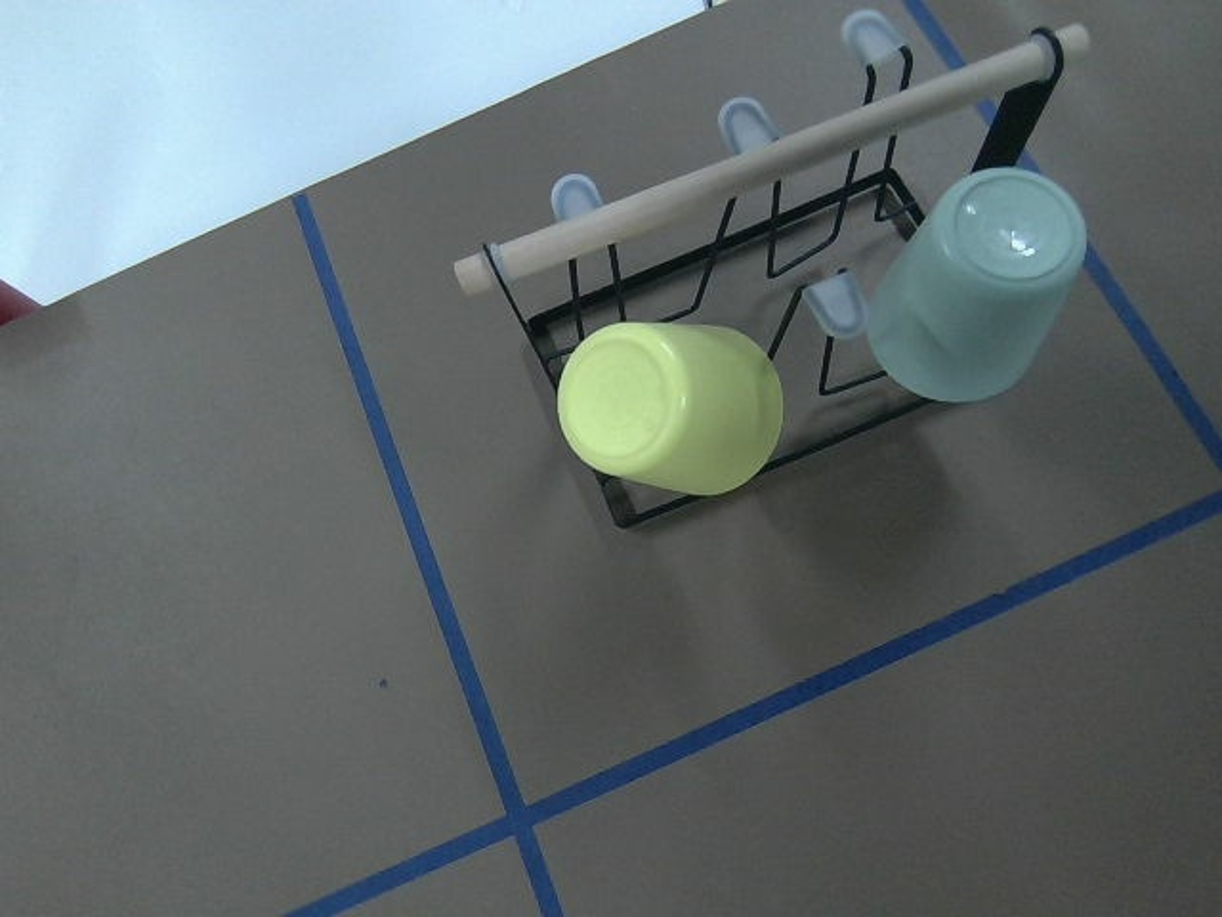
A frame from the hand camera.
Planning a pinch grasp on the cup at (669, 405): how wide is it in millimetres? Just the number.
66
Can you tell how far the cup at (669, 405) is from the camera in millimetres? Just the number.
326
